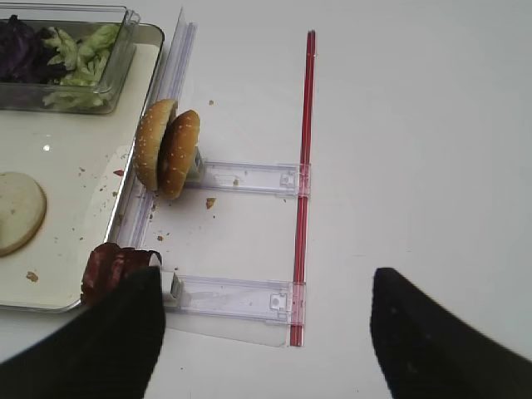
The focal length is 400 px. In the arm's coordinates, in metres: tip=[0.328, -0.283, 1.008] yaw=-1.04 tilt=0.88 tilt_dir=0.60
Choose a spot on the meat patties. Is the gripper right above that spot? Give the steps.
Meat patties: pixel (112, 269)
Where the gripper would land: (287, 372)
Error right in the image ≈ -0.141 m
Error up in the image ≈ 0.072 m
Image right, in the arm's axes = (cos(yaw), sin(yaw)) = (cos(-1.04), sin(-1.04)) = (0.506, -0.862)
Image up, in the arm's axes = (-sin(yaw), cos(yaw)) = (0.862, 0.506)
Move = error right * image right + error up * image up = -0.141 * (0.506, -0.862) + 0.072 * (0.862, 0.506) = (-0.009, 0.158) m
New position = tip + move = (0.328, -0.283) + (-0.009, 0.158) = (0.319, -0.125) m
Length of the move = sqrt((-0.009)^2 + 0.158^2) = 0.158 m
Lined up (within 0.02 m)? 0.158 >= 0.02, so no
